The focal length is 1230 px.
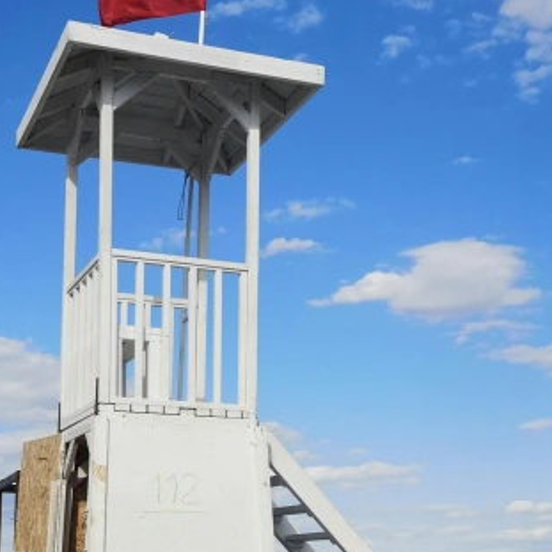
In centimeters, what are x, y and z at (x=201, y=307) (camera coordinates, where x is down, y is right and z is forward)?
(27, -63, 1032)

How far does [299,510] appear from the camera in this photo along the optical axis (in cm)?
1059

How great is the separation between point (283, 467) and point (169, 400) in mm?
1068

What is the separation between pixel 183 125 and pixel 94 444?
3896 millimetres

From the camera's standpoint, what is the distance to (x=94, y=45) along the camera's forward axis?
9830mm

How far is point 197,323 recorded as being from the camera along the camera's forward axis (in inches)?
402

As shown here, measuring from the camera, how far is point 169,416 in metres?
9.66

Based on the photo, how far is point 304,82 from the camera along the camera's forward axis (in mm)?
10690

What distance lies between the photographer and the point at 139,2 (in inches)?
420

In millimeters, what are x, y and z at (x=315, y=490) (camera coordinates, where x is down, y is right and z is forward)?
(1739, 315, 9932)

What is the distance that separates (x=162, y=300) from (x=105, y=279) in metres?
0.61

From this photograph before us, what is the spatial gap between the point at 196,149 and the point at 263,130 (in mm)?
1080

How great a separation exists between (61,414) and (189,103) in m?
3.08

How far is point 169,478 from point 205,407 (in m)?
0.69

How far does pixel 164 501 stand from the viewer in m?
9.36

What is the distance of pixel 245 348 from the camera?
10189mm

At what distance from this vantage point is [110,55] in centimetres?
1013

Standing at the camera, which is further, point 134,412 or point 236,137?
point 236,137

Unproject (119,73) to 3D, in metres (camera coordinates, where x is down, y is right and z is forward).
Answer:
(-1.68, -1.30, 10.28)

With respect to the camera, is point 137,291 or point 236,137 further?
point 236,137
